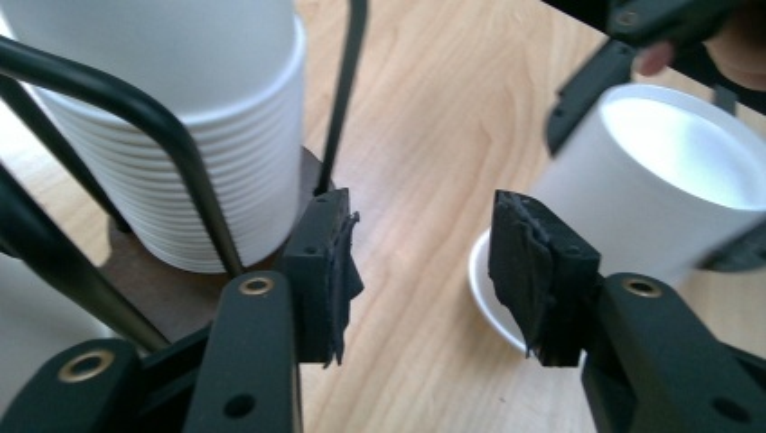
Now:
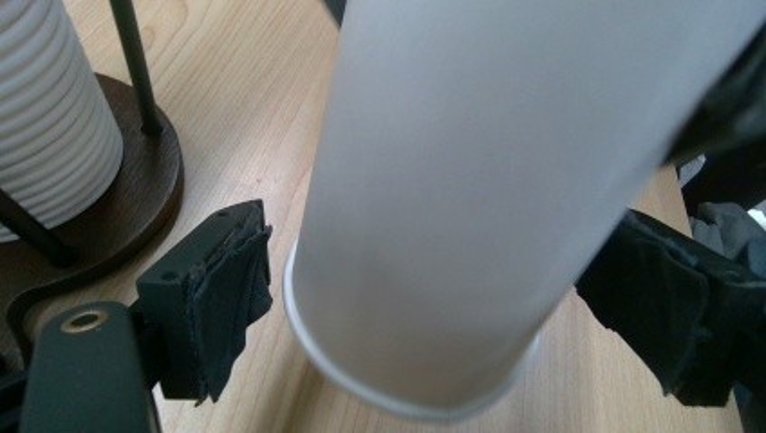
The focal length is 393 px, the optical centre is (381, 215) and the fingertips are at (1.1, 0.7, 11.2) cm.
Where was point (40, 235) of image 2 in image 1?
[238, 270]
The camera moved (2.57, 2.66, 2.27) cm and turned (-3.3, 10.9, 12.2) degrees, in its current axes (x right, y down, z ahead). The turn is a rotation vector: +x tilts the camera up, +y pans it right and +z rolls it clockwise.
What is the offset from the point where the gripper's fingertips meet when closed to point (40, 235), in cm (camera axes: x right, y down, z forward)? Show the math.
Same point in image 1: (238, 270)
Lens distortion: small
With the camera's turn undone = (238, 270) rotated by (3.3, -10.9, -12.2) degrees = (163, 291)
Shift in x = 163 − 40 = 123 px
Pixels from centre = 163 − 381 = -218 px
Depth = (focal length × move right − pixels from centre × move ahead) ÷ shift = (393 × 2.57 − (-218) × 2.27) ÷ 123 = (1010.01 − (-494.86)) ÷ 123 = 1504.87 ÷ 123 = 12.2 cm
Right of the camera = (x − centre x) × depth ÷ focal length = (40 − 381) × 12.2 ÷ 393 = -10.6 cm
Down from the camera = (y − centre y) × depth ÷ focal length = (235 − 215) × 12.2 ÷ 393 = 0.6 cm
From the fingertips = (right, down, depth) − fingertips = (-10.6, 0.6, 12.2) − (1.1, 0.7, 11.2) = (-11.7, -0.1, 1.0) cm
If I closed now, would that point be between the fingertips? no
